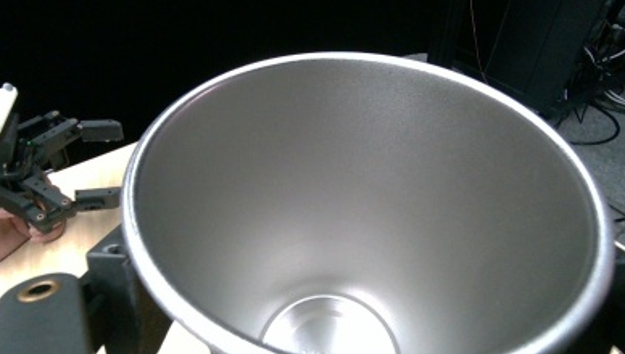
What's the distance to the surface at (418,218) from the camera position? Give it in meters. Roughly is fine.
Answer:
approximately 0.11 meters
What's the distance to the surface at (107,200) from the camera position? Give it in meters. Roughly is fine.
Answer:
approximately 0.32 meters
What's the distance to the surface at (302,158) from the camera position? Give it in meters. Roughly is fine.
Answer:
approximately 0.11 meters
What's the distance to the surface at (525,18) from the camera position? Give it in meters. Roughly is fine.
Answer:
approximately 1.35 meters
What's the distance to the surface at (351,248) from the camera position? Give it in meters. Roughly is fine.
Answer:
approximately 0.13 meters
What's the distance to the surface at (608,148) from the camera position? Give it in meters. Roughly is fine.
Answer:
approximately 1.37 meters
